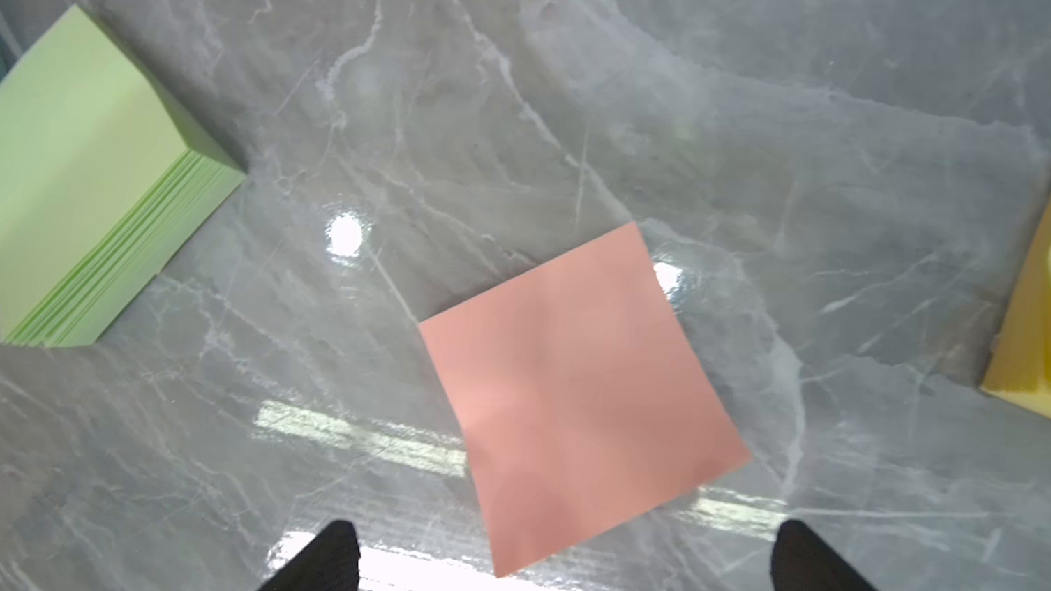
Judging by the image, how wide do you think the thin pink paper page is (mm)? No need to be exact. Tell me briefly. The physical width of the thin pink paper page comes out to 79 mm.
